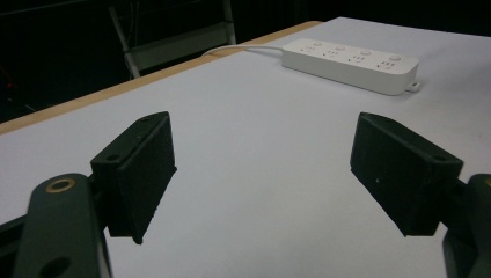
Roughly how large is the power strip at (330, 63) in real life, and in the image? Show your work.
Physical size ≈ 20.0 cm
Edge pixels: (283, 55), (414, 78)
Size in the image = √((414 − 283)² + (78 − 55)²) = 133 px
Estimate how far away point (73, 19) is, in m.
1.554
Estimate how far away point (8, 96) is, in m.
1.544
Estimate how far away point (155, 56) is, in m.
1.653
